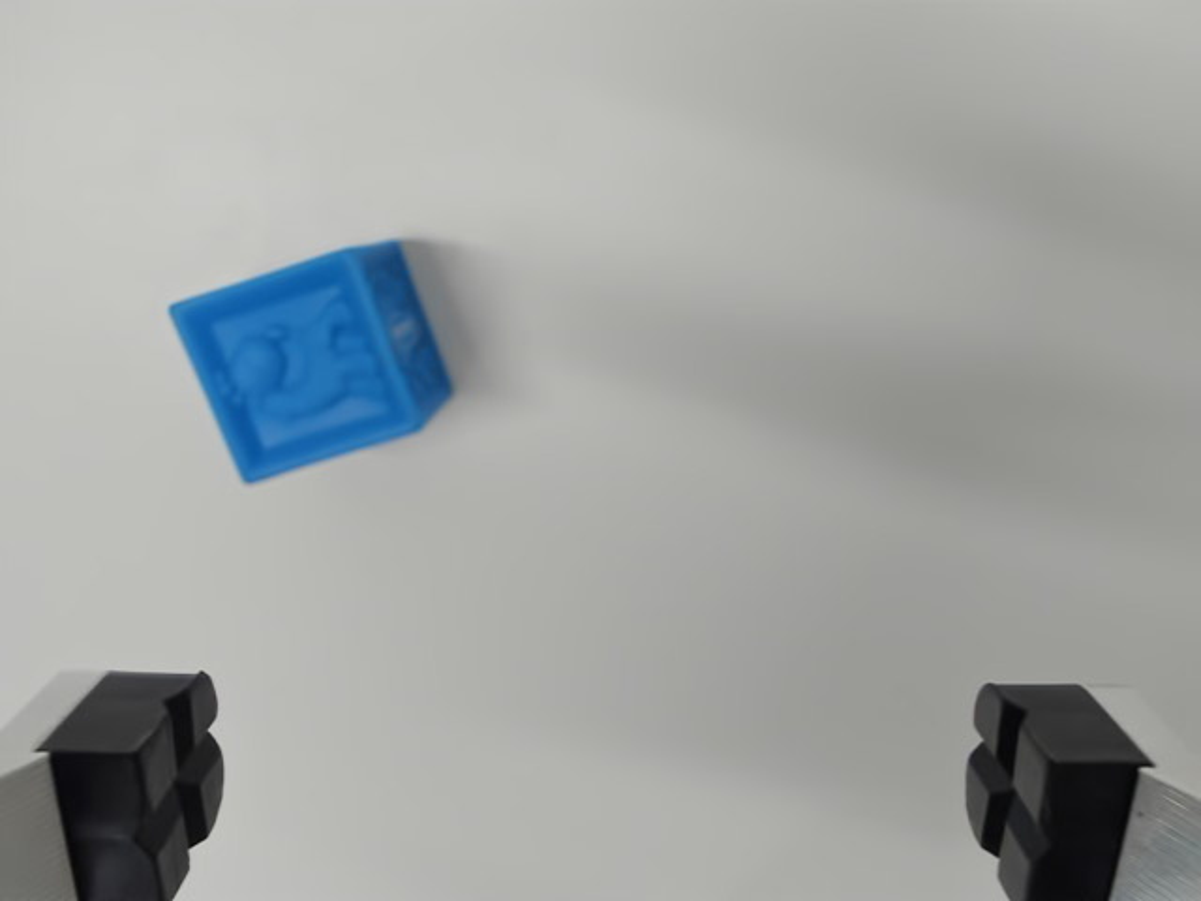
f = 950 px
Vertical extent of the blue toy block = 5.1 cm
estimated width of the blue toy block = 6.8 cm
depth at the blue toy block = 26.9 cm
